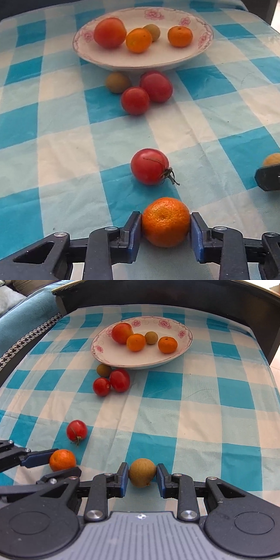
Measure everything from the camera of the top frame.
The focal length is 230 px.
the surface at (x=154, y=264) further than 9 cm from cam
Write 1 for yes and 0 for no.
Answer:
1
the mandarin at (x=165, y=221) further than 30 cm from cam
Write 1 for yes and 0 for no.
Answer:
0
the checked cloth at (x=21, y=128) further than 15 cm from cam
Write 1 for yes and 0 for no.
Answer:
1
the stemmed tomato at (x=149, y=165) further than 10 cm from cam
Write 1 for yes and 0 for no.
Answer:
1
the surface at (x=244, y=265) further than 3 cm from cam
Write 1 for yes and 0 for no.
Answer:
1
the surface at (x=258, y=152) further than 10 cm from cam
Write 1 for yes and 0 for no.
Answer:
1
